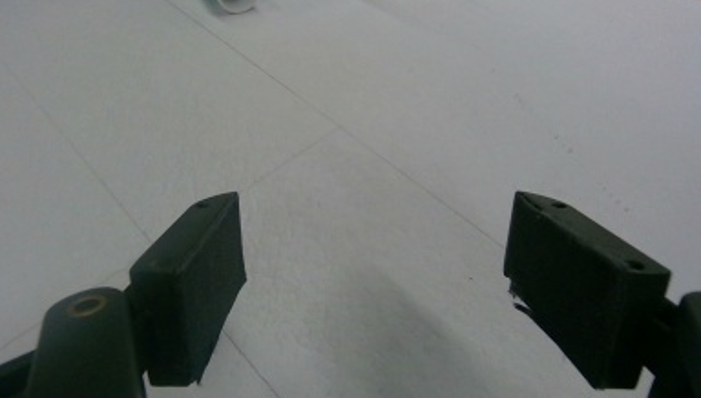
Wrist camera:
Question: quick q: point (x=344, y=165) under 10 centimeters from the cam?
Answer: no

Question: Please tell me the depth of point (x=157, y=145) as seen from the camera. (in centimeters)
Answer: 16.6 centimeters

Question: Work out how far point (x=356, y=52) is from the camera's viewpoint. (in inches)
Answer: 8.6 inches

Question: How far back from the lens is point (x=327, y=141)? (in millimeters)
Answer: 177 millimeters

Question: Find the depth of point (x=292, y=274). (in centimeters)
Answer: 13.8 centimeters

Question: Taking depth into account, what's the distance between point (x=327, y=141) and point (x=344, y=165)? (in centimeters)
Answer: 1.5 centimeters

